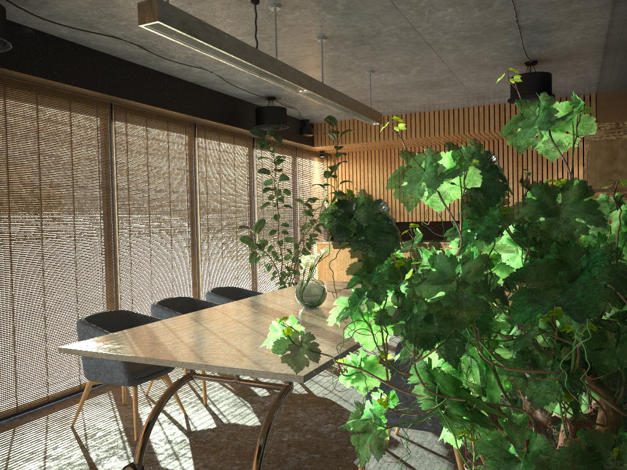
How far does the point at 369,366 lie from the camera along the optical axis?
111cm

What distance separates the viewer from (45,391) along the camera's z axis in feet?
17.1

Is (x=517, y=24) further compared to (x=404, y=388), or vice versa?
(x=517, y=24)

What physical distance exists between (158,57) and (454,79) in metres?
3.66

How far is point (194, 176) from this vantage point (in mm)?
7266

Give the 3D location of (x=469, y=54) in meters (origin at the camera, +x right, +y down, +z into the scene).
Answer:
(1.70, -1.97, 5.94)

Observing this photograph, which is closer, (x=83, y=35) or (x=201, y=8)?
(x=201, y=8)

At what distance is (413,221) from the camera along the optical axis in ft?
34.2

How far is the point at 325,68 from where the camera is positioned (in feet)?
20.9

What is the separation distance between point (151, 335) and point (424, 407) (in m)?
3.29

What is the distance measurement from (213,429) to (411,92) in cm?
529

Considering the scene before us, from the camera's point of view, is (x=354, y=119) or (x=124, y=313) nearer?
(x=124, y=313)

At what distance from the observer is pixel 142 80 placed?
607 centimetres

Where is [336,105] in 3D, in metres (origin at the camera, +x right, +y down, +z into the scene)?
(0.23, -1.32, 5.52)

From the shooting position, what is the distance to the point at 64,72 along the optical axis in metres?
5.14

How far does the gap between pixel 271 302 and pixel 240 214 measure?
318 cm

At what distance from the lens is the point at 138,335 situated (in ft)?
12.9

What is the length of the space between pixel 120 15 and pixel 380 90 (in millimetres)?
3908

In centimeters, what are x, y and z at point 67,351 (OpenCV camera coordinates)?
(-161, 76, 355)

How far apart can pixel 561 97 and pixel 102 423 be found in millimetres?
7593

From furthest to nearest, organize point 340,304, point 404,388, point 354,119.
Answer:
point 354,119 → point 404,388 → point 340,304

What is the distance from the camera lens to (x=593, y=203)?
2.38ft

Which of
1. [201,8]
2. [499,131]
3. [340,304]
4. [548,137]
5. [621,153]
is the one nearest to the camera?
[548,137]
